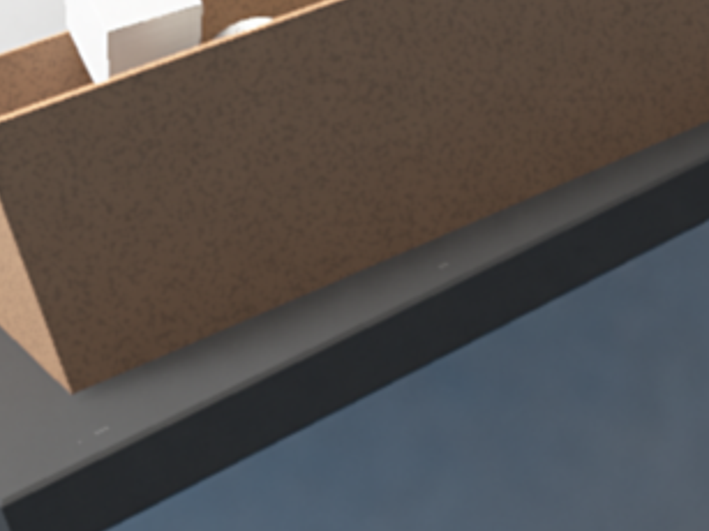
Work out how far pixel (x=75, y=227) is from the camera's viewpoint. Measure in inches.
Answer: approx. 28.5 inches
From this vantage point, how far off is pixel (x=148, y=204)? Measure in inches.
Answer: approx. 28.9 inches
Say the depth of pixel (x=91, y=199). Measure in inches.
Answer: approx. 28.5 inches
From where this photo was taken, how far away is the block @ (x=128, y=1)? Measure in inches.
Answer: approx. 35.0 inches
